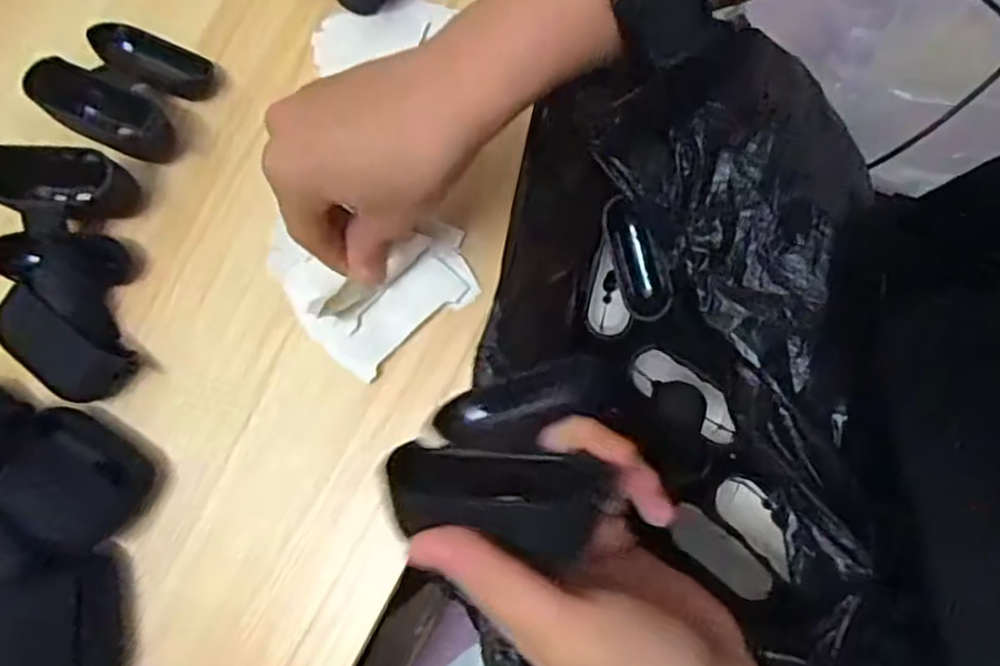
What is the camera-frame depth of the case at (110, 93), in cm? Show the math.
Opposite edges: (23, 75), (181, 148)
True span across the line of sight ≈ 8.8 cm
Apparent span = sqrt((181 - 23)^2 + (148 - 75)^2) = 174 px
Focal length ≈ 730 px
Depth = focal length * true span / apparent span = 730 * 8.8 / 174 = 36.9 cm
